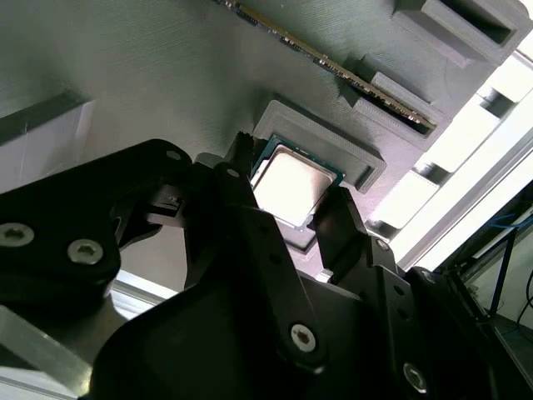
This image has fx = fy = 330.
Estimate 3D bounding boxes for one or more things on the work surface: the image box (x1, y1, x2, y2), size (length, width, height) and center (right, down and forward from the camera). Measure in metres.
- gray plastic block: [340, 68, 451, 151], [0.037, 0.016, 0.028], [0.049, -0.039, 0.129] m

